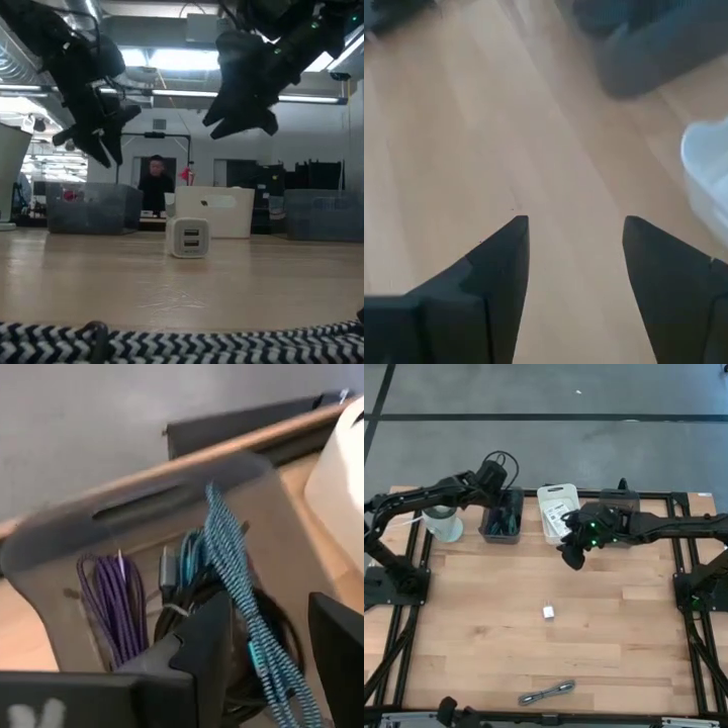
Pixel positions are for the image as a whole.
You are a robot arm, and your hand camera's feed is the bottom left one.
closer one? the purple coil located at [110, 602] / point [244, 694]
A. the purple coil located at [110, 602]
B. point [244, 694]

B

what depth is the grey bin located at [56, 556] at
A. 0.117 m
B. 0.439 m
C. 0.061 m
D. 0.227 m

D

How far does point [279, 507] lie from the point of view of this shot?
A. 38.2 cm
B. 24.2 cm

B

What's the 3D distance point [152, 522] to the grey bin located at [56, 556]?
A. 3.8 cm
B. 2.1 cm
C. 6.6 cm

C

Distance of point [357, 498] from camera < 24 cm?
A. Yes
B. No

A

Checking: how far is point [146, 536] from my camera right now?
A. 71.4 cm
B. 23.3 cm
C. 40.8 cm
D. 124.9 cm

B

